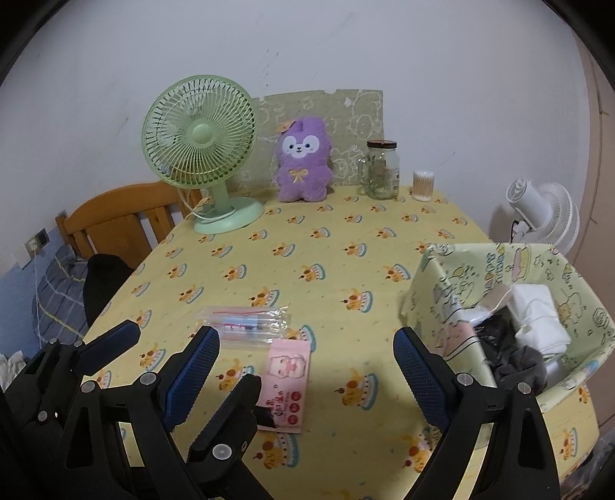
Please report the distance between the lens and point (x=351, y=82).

46.6 cm

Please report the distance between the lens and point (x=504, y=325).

16.7 cm

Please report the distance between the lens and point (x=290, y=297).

29.3 cm

